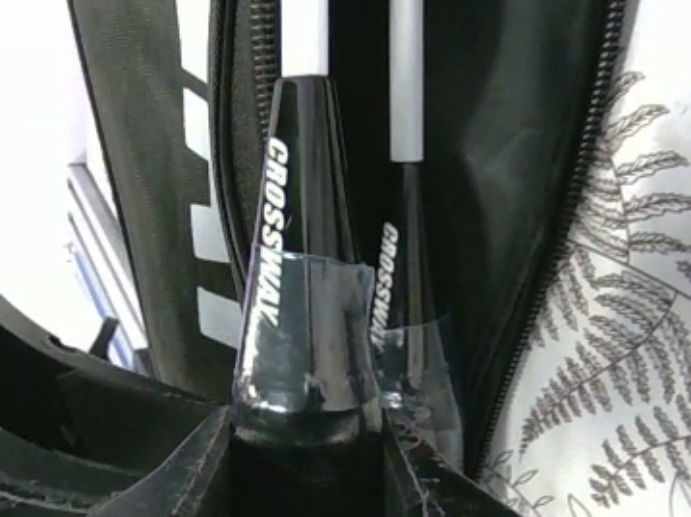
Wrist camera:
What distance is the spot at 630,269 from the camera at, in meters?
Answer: 0.144
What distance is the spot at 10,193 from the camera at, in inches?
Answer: 22.6
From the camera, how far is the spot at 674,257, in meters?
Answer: 0.136
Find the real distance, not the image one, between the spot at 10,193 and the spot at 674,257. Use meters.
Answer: 0.543
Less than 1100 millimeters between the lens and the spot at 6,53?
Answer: Yes
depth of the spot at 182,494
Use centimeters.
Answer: 9.6
